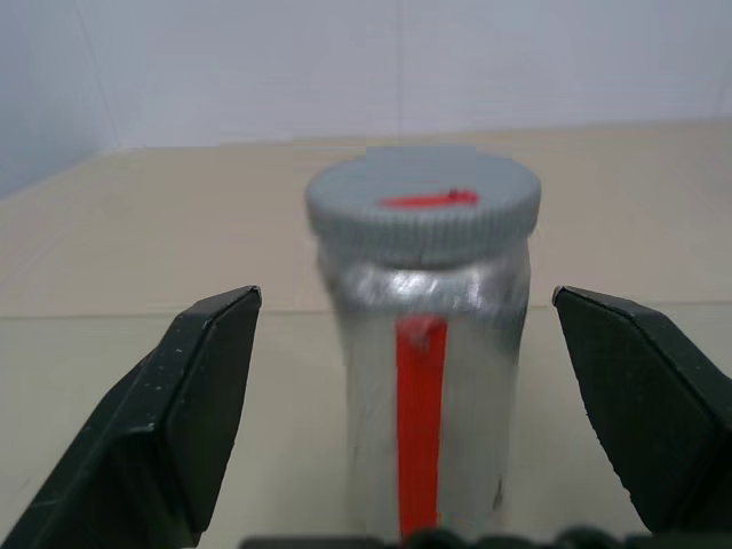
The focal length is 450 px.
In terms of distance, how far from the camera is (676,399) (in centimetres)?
6.4

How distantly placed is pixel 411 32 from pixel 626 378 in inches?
21.06

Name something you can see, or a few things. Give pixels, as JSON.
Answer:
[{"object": "small upright silvery-grey jar", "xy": [429, 378]}, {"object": "round grey ribbed lid", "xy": [423, 206]}]

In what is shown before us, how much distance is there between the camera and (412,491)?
95mm

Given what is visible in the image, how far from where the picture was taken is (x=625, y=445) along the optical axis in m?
0.07

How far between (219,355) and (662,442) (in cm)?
6.9

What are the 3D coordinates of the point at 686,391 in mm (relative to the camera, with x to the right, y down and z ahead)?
(45, 16, 62)

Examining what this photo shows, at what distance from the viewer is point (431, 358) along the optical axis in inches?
3.24

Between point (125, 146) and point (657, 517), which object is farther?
point (125, 146)

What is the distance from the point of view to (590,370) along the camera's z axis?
0.283 ft

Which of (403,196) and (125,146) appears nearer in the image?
(403,196)

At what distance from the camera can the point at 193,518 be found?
0.07 meters

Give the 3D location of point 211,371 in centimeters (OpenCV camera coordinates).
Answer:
(-2.4, 1.5, 7.0)

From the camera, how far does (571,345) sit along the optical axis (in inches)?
3.65

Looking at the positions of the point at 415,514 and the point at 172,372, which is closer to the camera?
the point at 172,372

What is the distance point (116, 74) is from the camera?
0.56 meters
